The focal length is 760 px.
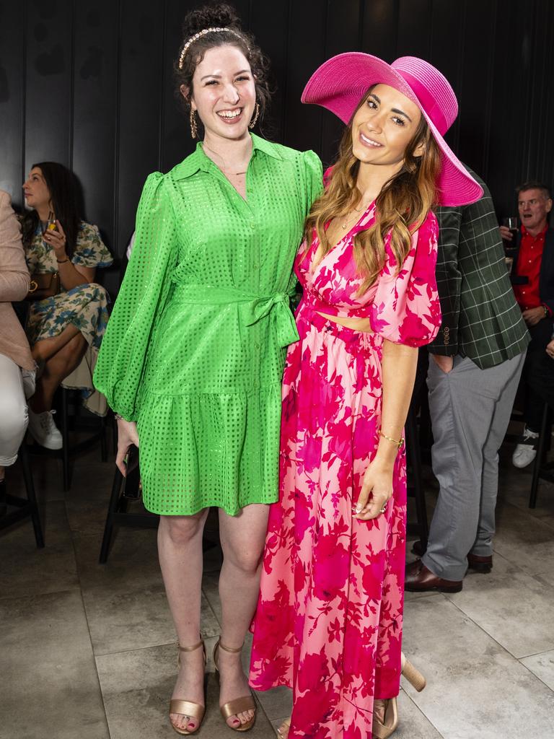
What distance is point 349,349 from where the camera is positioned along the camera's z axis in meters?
1.64

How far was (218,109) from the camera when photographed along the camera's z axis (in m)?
1.64

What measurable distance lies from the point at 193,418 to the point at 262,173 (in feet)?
1.86

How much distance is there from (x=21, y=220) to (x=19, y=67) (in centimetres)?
95

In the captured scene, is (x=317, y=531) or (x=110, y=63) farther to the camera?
(x=110, y=63)

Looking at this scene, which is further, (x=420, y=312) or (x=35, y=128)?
(x=35, y=128)

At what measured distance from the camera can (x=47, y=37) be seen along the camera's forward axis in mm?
4281

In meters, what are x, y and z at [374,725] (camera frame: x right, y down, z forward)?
(0.23, 0.85, 1.82)

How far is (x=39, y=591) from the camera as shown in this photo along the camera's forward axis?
8.29ft

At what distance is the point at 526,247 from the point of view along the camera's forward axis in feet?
15.1

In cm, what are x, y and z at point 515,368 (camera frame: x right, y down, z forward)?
(77, 0, 247)

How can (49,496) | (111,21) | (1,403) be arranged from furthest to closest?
(111,21) → (49,496) → (1,403)

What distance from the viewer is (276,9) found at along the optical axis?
457cm

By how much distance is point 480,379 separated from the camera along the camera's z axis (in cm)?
243

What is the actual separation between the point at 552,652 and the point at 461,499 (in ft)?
1.73

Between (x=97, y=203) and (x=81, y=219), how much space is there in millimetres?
155

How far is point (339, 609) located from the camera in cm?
167

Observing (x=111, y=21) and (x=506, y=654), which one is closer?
(x=506, y=654)

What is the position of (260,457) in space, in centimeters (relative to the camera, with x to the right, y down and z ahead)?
(-4, 20, 171)

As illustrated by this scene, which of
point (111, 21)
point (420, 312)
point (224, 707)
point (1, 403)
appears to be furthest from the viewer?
point (111, 21)

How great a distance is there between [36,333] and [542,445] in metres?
2.34

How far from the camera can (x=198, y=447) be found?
172 centimetres

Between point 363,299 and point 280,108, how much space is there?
3479 mm
